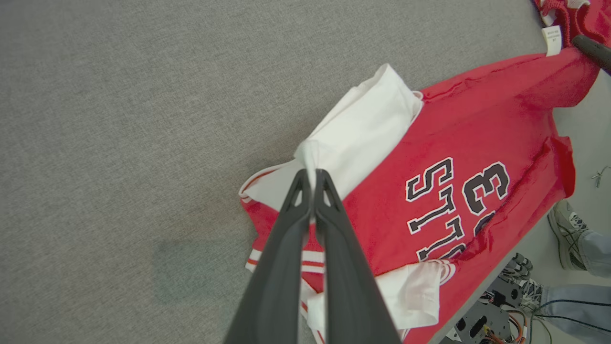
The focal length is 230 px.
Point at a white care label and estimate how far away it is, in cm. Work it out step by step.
Position in the image: (552, 34)
Opposite edges: (550, 26), (555, 54)
Size in pixels = √((555 − 550)² + (54 − 26)²) = 28 px
Physical size ≈ 3.2 cm
Depth = focal length × physical size / size in pixels = 230 × 3.2 / 28 = 26.3 cm
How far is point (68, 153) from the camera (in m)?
0.164
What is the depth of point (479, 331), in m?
0.536
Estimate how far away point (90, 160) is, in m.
0.166
